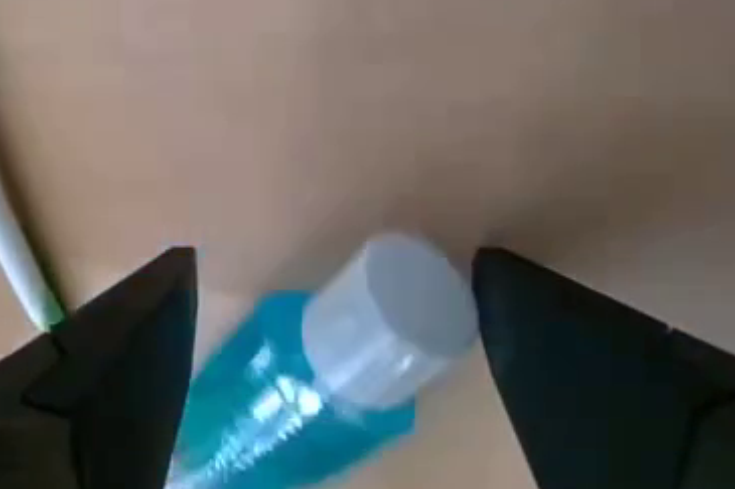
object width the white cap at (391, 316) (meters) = 0.028
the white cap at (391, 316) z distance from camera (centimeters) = 9.6
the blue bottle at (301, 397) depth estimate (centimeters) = 10.8
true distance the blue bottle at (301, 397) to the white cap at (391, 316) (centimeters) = 2.4
